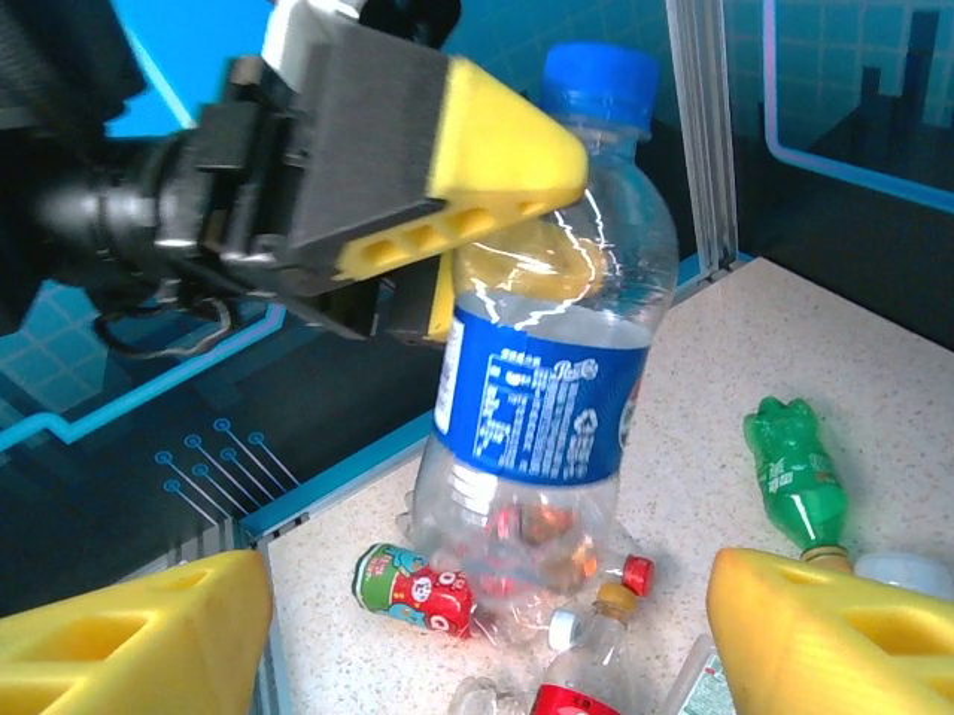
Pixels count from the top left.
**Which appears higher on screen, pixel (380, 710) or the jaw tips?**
In the image, the jaw tips appear higher than pixel (380, 710).

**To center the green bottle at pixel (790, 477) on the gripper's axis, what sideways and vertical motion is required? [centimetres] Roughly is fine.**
Move the gripper 24 cm right and 21 cm down.

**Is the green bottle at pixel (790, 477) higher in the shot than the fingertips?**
Yes.

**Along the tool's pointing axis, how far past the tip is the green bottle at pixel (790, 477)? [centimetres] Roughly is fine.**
30 cm from the fingertips.

